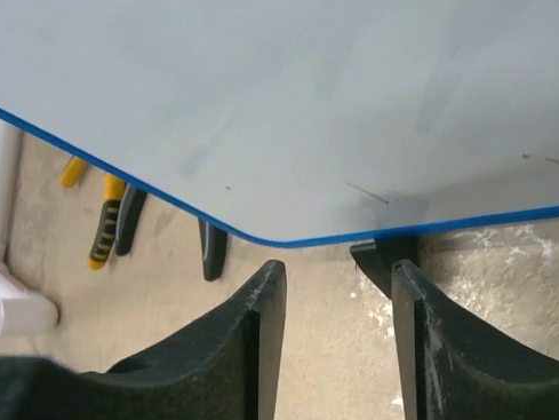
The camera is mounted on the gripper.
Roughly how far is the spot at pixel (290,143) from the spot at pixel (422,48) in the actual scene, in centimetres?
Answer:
About 5.5 cm apart.
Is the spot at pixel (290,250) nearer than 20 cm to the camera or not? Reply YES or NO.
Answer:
NO
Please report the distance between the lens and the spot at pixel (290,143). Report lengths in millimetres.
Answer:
The depth is 151 mm.
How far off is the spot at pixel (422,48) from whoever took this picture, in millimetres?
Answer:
I'd estimate 105 mm.
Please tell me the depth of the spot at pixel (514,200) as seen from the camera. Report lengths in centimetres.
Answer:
Depth: 14.6 cm.
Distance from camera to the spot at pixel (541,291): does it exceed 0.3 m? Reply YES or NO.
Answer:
NO
